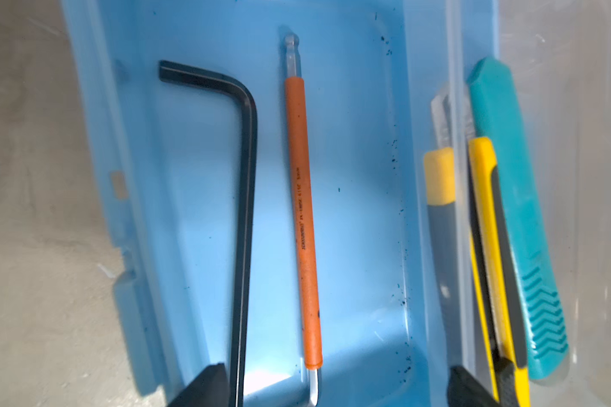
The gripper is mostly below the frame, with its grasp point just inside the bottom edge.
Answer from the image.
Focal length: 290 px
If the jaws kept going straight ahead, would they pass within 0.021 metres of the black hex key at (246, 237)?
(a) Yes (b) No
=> b
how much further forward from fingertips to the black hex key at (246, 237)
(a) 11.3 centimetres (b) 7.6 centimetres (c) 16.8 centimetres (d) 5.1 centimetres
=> b
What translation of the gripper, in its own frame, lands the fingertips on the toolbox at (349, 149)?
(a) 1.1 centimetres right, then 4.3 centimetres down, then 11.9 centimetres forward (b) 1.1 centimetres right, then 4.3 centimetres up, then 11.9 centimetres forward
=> b
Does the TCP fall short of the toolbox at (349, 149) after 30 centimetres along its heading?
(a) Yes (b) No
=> b
